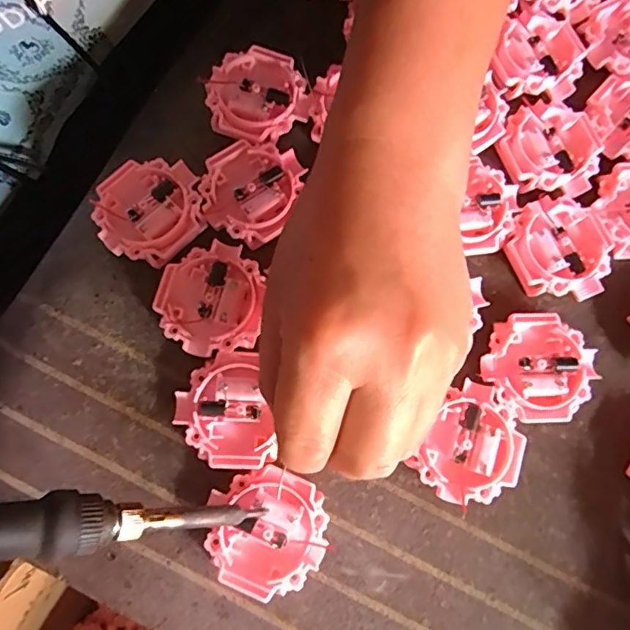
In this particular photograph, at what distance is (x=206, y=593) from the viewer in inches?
9.27

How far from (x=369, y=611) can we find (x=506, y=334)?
14.4 centimetres

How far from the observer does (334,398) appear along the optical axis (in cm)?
16.7

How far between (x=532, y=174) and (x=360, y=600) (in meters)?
0.23

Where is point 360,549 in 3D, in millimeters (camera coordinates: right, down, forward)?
(21, 109, 244)

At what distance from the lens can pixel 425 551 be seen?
0.807ft

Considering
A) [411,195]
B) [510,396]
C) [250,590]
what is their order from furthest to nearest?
[510,396] → [250,590] → [411,195]

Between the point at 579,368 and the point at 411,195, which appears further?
the point at 579,368

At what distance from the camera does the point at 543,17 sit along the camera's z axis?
30.2cm

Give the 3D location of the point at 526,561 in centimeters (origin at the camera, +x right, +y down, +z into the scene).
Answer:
(10.0, 11.6, 24.8)

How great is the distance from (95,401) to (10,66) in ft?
0.58

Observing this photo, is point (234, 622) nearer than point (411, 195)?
No

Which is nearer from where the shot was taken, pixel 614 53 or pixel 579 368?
pixel 579 368

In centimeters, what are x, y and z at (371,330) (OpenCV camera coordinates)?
(1.7, 0.5, 15.9)

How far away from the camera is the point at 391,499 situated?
0.822 ft

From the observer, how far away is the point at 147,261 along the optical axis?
25.9 cm

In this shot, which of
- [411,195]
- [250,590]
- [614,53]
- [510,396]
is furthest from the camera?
[614,53]

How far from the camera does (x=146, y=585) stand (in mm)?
235

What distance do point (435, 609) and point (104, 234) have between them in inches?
9.36

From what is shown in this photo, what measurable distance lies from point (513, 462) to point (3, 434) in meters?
0.24

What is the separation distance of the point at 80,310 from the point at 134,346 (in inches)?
1.29

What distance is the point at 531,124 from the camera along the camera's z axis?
284 millimetres

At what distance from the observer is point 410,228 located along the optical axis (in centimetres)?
18.1
